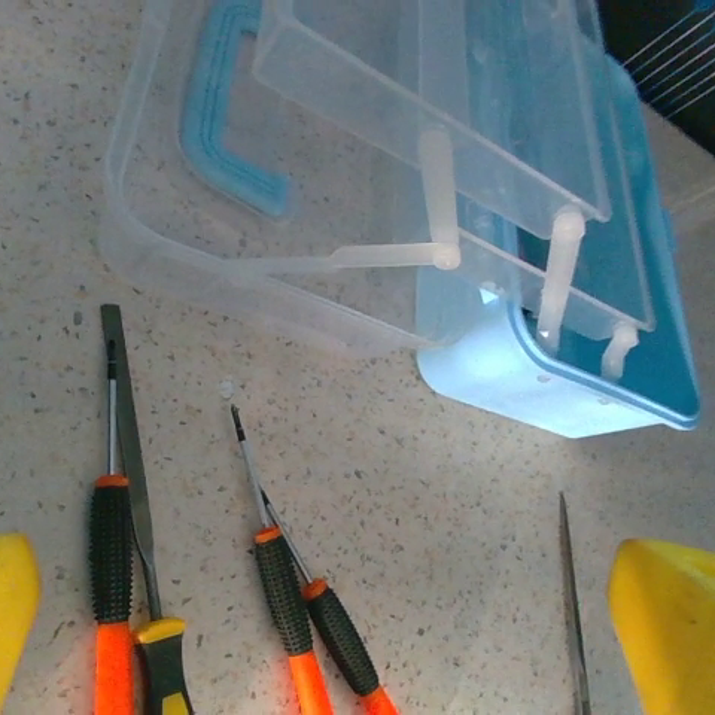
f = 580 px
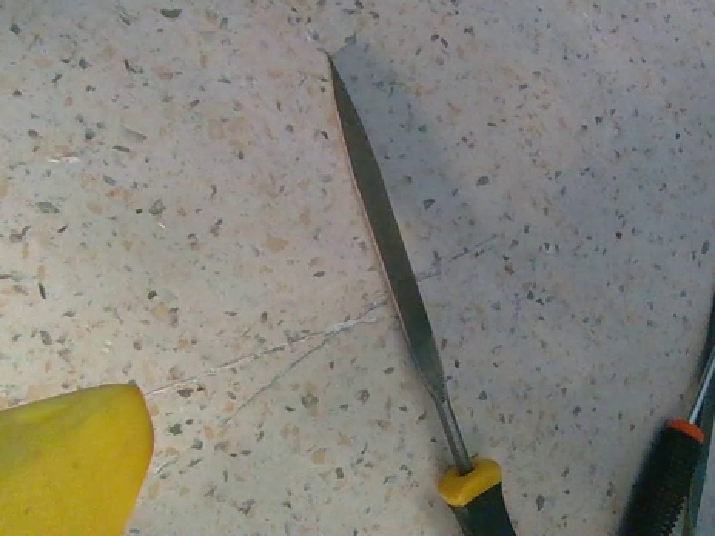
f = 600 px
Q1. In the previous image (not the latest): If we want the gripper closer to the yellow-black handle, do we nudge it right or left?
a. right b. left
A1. b.

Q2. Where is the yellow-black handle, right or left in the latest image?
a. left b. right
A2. b.

